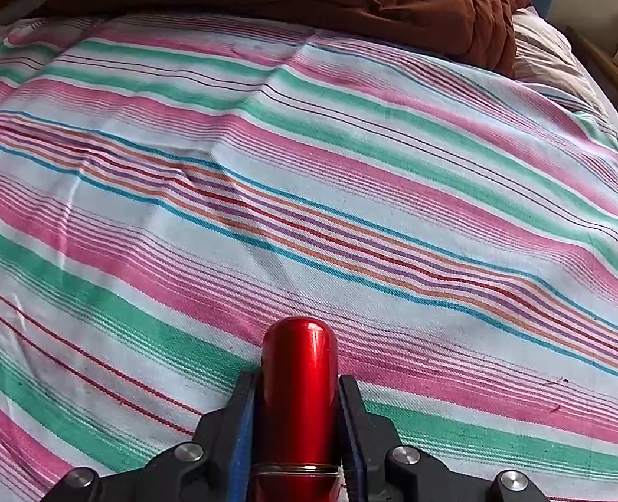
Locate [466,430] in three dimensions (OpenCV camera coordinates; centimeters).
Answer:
(6.0, 6.5, 11.4)

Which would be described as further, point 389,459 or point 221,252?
point 221,252

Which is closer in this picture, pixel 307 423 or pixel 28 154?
pixel 307 423

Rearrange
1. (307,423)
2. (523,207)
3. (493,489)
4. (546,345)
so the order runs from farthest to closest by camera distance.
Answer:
(523,207)
(546,345)
(307,423)
(493,489)

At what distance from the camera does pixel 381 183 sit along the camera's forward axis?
7.03 inches

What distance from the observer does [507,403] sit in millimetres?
122

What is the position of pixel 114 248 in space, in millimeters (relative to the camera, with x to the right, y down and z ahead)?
(-79, -3, 134)

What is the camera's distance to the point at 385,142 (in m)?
0.197

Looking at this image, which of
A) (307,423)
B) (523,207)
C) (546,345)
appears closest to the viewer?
(307,423)

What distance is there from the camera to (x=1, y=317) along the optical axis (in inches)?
4.22

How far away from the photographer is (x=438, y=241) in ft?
0.537

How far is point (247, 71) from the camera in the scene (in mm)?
220

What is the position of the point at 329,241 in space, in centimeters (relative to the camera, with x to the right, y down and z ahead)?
(0.9, -0.4, 15.3)

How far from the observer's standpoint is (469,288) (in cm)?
15.0

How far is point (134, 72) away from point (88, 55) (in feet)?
0.220

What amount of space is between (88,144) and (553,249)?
0.866ft

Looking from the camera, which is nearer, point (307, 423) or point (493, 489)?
point (493, 489)

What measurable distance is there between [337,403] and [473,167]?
0.164m

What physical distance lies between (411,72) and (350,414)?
9.57 inches

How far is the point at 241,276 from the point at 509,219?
0.483ft

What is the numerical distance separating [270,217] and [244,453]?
0.323 feet

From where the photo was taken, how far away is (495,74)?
0.276m

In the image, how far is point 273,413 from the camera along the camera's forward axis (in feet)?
0.314
